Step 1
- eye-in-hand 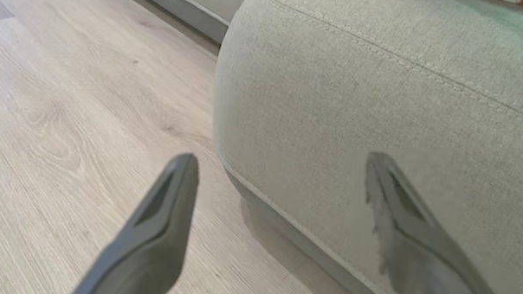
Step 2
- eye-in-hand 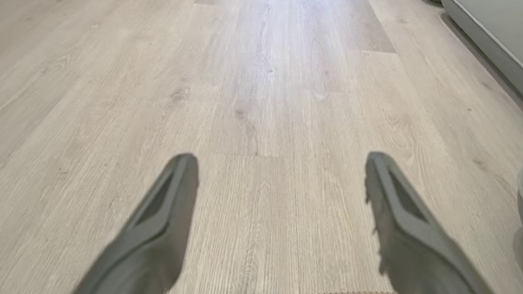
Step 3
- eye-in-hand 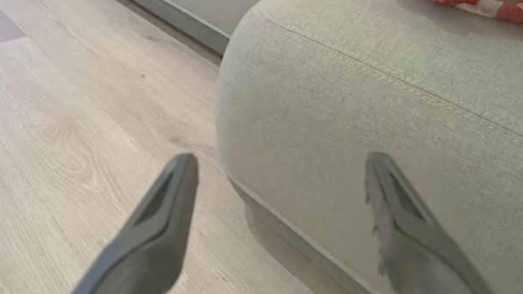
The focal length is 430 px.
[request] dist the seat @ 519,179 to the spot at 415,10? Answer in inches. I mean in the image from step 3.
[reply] 7.9
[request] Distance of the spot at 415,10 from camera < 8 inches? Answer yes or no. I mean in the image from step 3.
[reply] No
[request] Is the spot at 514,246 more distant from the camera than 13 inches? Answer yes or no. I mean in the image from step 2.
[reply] Yes
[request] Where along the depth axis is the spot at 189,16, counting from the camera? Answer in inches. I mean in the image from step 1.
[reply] 37.9
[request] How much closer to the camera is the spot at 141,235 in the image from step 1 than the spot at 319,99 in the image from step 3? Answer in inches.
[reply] 12.5
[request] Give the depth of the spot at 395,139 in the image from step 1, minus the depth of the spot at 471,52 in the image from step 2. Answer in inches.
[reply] -43.4
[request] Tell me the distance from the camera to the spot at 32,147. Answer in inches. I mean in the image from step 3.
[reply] 30.5
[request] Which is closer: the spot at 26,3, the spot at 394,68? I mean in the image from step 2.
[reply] spot at 394,68
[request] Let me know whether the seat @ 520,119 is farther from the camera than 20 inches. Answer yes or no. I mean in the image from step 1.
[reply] No
